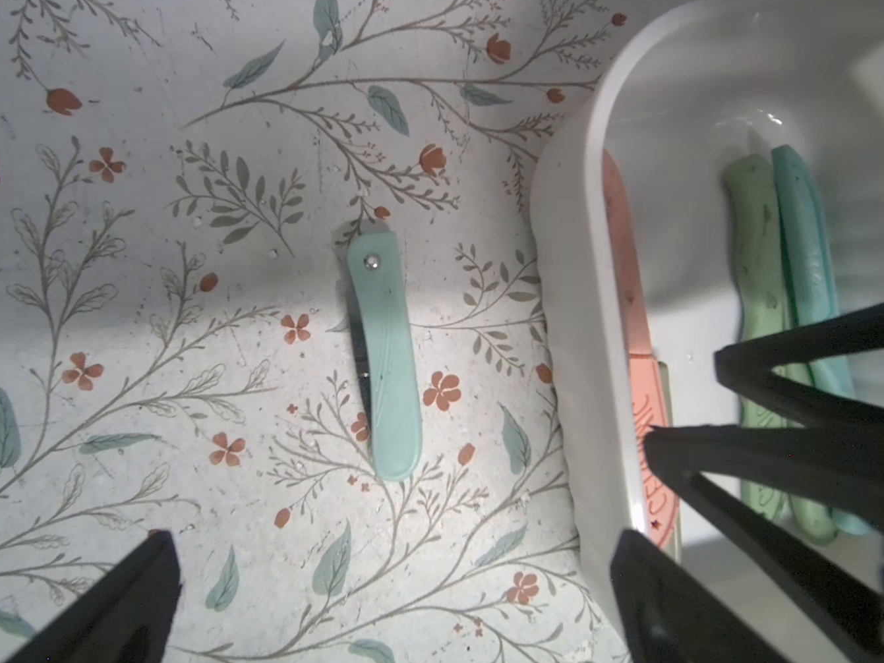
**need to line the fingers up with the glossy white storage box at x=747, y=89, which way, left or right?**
Right.

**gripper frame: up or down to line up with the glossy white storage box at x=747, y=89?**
Up.

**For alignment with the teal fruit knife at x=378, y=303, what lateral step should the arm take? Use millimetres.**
Left: 6 millimeters.

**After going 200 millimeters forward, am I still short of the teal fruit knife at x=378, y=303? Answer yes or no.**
No.

